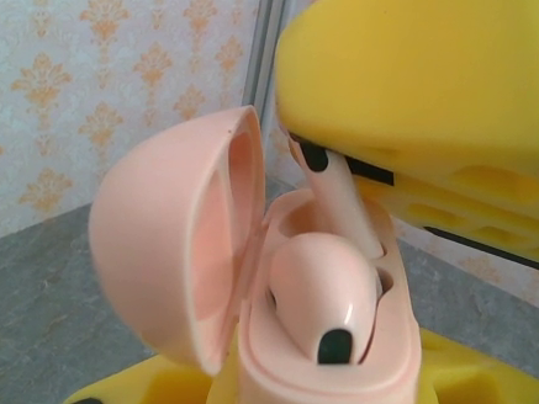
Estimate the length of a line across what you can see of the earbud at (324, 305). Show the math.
True span ≈ 1.5 cm
Edges: (324, 233), (324, 363)
Span in the image = 363 - 233 = 130 px
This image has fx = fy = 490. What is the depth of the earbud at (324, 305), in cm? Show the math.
Depth = focal length · true span / span in the image = 490 · 1.5 / 130 = 5.7 cm
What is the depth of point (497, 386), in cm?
6.4
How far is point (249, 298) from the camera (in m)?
0.060
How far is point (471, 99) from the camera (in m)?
0.049
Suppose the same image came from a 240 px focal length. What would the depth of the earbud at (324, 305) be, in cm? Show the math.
Depth = focal length · true span / span in the image = 240 · 1.5 / 130 = 2.8 cm
